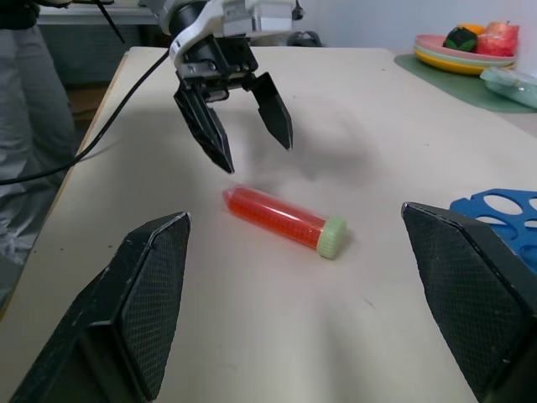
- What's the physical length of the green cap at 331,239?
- 1.3 in
